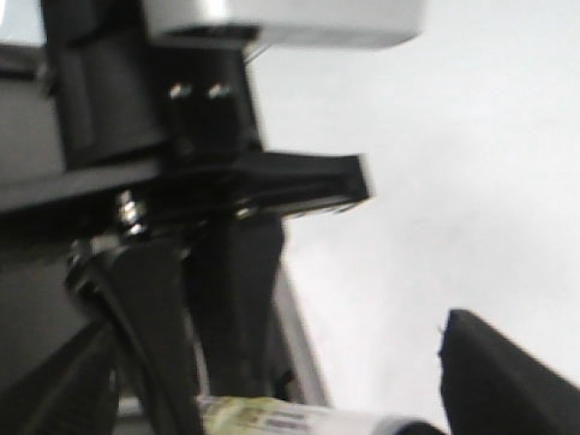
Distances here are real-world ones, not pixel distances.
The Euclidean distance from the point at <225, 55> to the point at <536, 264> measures 12.7 inches.
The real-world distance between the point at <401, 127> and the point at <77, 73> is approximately 17.5 inches.
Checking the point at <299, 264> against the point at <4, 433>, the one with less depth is the point at <4, 433>.
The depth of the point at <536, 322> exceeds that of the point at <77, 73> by 8.9 inches.
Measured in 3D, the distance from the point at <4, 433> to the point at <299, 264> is 18.7 inches.
